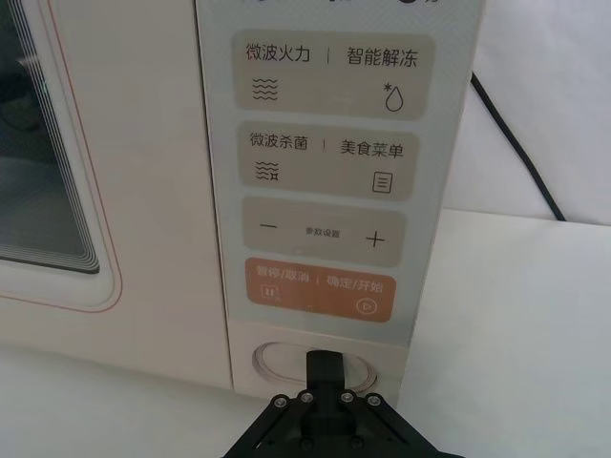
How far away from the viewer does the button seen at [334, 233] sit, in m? 0.135 metres
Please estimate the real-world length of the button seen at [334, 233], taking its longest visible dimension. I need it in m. 0.059 metres
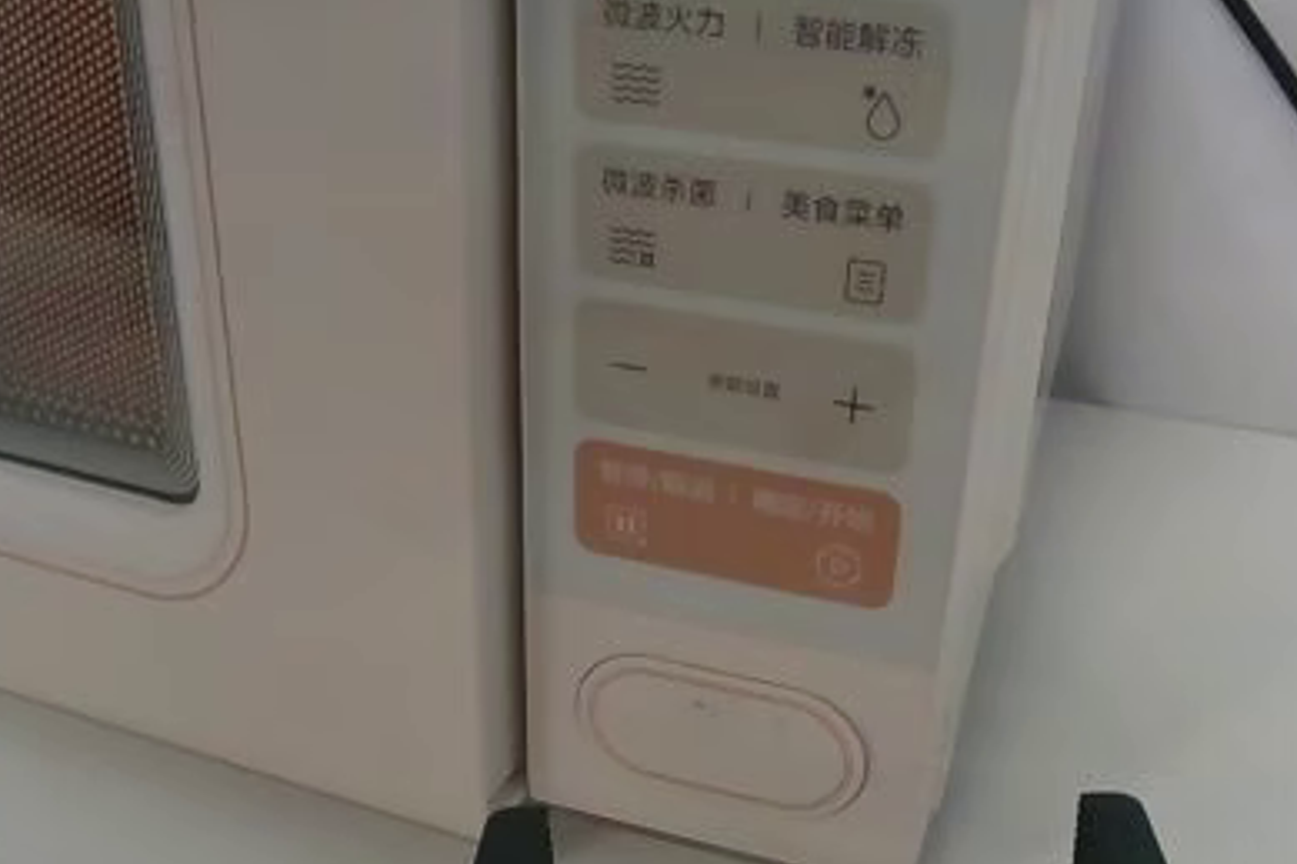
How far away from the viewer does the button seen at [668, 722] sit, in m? 0.255 metres
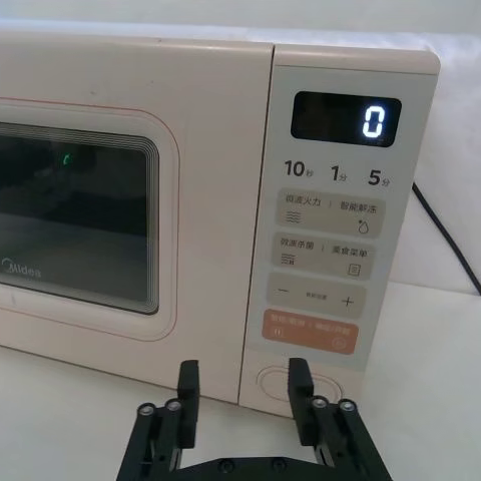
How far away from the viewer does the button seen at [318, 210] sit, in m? 0.224 metres
